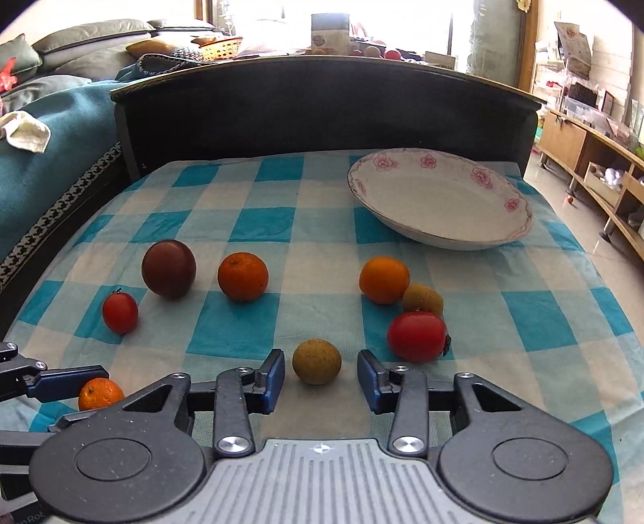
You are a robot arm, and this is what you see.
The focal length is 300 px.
Question: So is the dark headboard-like panel near (x=322, y=104) further from the camera than 77 centimeters, would you say? (Y/N)
Answer: N

Question: Judging from the image, how far is the dark headboard-like panel near (x=322, y=104) from the yellow-green round fruit near (x=316, y=360)? Report lengths in cm. Reply in plain English.
Answer: I'd say 31.7 centimeters.

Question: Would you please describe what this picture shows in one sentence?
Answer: A black robotic gripper faces a table with a blue and white checked cloth, on which several round fruits and tomatoes and a white dish with pink flowers are set out.

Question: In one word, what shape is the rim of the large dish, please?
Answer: Oval

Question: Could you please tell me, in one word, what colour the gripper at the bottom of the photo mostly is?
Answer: Black

Question: Where along the depth axis is the point at (x=490, y=205), counting from the camera? Report lengths in cm. Reply in plain English.
Answer: The point at (x=490, y=205) sits about 27.0 centimeters away.

Question: what depth is the yellow-green round fruit near (x=316, y=360) at
Report lengths in cm. Reply in plain English.
Answer: Roughly 15.2 centimeters from the viewpoint.

